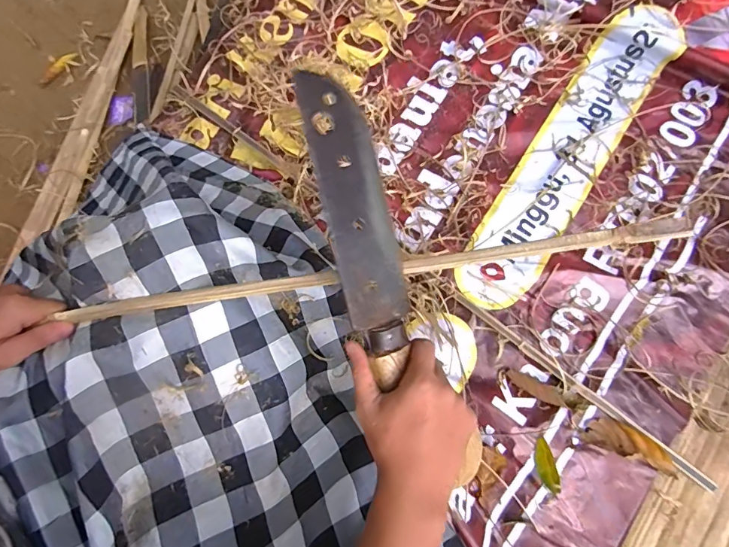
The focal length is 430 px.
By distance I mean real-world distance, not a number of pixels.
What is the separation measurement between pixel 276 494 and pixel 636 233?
0.41 metres

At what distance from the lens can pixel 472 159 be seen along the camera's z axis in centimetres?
59.9

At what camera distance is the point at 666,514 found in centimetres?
50.6

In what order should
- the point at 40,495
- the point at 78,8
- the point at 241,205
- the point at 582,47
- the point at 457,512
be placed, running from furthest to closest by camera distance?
the point at 78,8, the point at 582,47, the point at 241,205, the point at 457,512, the point at 40,495

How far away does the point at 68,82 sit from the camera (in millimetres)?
1172

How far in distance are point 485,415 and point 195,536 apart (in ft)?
1.12

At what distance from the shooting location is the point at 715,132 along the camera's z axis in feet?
1.95

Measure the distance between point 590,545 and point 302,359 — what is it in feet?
1.32

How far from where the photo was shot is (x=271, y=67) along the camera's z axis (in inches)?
26.03

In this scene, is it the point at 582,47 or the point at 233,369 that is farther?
the point at 582,47

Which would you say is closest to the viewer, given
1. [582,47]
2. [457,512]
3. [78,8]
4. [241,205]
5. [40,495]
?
[40,495]

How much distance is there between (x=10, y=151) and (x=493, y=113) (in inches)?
50.01

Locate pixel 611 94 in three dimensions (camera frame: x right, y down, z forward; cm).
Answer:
(35.6, -25.8, 61.4)

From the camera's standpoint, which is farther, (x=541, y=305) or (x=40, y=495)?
(x=541, y=305)

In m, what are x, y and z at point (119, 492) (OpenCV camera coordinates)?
(-0.217, 0.194, 0.377)

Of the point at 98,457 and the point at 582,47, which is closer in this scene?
the point at 98,457

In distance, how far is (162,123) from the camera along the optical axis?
0.65 m

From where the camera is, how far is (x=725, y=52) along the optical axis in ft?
1.99

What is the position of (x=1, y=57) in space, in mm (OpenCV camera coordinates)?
(-1025, -609, 1198)

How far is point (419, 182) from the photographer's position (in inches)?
23.84

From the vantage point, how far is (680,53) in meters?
0.58

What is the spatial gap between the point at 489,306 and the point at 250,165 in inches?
15.46

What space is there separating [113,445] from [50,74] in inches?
48.51
